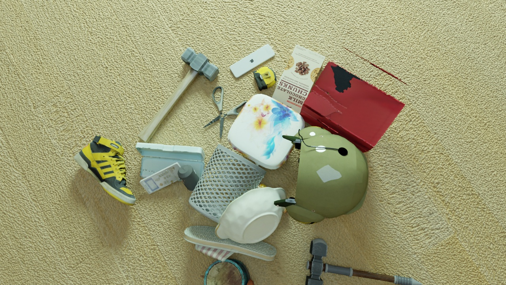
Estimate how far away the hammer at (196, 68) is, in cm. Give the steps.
Edge pixels: (206, 56), (141, 140)
True span across the line of sight ≈ 32.9 cm
Span in pixels = √((206 − 141)² + (140 − 56)²) = 106 px
Focal length ≈ 360 px
Distance = focal length × true span / span in pixels = 360 × 32.9 / 106 = 111.7 cm
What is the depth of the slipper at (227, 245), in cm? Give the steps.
Edge pixels: (184, 231), (276, 252)
True span across the line of sight ≈ 26.5 cm
Span in pixels = √((276 − 184)² + (252 − 231)²) = 94 px
Distance = focal length × true span / span in pixels = 360 × 26.5 / 94 = 101.5 cm
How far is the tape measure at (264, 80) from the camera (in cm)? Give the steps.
Edge pixels: (262, 67), (269, 87)
True span across the line of sight ≈ 6.7 cm
Span in pixels = √((269 − 262)² + (87 − 67)²) = 21 px
Distance = focal length × true span / span in pixels = 360 × 6.7 / 21 = 114.9 cm
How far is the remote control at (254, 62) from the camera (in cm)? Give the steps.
Edge pixels: (232, 73), (272, 49)
True span across the line of sight ≈ 14.7 cm
Span in pixels = √((272 − 232)² + (73 − 49)²) = 47 px
Distance = focal length × true span / span in pixels = 360 × 14.7 / 47 = 112.6 cm
